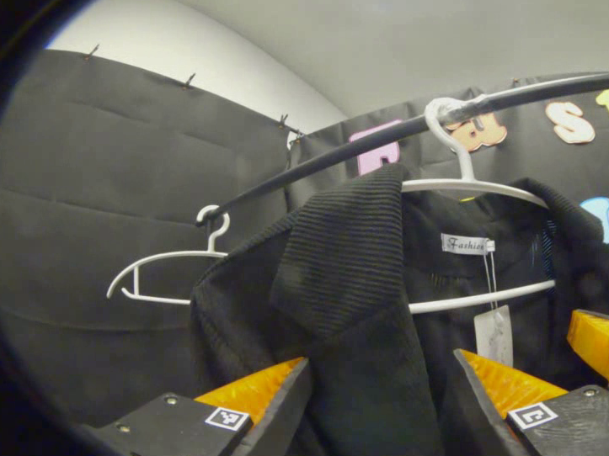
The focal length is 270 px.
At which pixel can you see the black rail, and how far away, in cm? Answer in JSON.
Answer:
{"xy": [345, 156], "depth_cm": 28.7}

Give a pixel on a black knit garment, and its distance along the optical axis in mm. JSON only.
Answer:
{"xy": [345, 270], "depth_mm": 136}

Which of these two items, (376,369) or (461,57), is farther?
(461,57)

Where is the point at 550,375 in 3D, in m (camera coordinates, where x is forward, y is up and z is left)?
(0.132, -0.165, -0.210)

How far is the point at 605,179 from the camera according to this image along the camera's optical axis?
1.302 feet

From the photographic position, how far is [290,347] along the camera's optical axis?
14.5cm

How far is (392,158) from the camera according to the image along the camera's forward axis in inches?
40.29

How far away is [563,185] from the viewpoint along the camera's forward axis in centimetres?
51.8

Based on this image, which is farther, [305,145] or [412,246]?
[305,145]

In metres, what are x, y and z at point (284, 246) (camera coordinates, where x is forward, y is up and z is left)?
(0.164, -0.012, 0.013)

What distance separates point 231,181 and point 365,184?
108.1cm

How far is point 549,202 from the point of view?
16.1 cm

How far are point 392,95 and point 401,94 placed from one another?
97 mm

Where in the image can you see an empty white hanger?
[186, 253]

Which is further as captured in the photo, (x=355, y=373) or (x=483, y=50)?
(x=483, y=50)

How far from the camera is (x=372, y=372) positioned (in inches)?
4.66

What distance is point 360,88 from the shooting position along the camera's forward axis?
2.36 metres

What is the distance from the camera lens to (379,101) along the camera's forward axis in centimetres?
247.1

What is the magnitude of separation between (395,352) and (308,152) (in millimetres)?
1378

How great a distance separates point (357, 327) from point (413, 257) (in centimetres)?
8.9

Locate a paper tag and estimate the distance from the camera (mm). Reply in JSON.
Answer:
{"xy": [493, 333], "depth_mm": 175}
